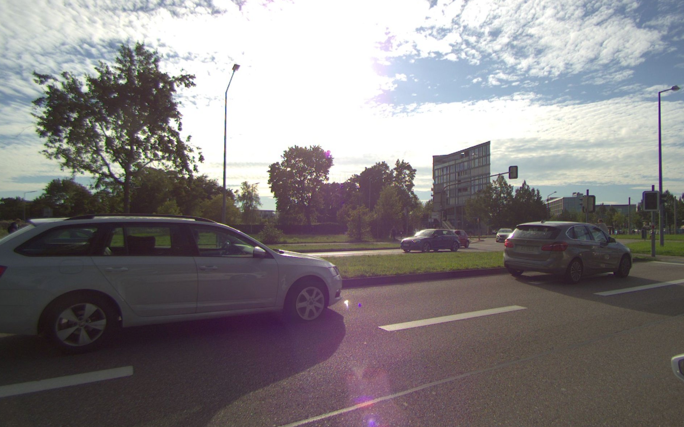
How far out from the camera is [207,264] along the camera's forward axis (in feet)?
14.8

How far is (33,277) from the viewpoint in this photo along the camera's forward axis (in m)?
3.65

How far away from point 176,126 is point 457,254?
15.5 meters

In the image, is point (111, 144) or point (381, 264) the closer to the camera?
point (381, 264)

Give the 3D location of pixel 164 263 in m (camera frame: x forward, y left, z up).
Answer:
(4.26, 2.12, -0.57)

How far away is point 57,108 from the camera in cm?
1723

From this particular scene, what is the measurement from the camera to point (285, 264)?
5039 mm

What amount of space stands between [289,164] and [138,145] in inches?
2322

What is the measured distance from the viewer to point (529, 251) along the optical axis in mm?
9054

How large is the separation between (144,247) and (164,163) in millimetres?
18309

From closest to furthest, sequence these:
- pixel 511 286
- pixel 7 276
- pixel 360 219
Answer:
pixel 7 276 → pixel 511 286 → pixel 360 219

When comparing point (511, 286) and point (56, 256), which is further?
point (511, 286)

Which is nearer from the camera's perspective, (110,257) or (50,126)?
(110,257)

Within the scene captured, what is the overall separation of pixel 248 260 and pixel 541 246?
7207mm

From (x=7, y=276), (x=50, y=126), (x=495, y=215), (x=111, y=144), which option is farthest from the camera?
(x=495, y=215)

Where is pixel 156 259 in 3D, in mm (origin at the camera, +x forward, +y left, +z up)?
(4225, 2201, -526)

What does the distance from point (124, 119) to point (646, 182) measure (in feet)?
88.8

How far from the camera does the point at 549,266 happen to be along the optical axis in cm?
876

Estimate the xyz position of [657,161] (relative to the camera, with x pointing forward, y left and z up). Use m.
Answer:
(22.16, -19.74, 3.11)

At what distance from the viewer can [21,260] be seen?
12.0 ft

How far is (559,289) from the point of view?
7.83 metres

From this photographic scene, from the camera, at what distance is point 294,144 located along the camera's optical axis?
79726 mm

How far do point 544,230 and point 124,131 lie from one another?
21.5 meters
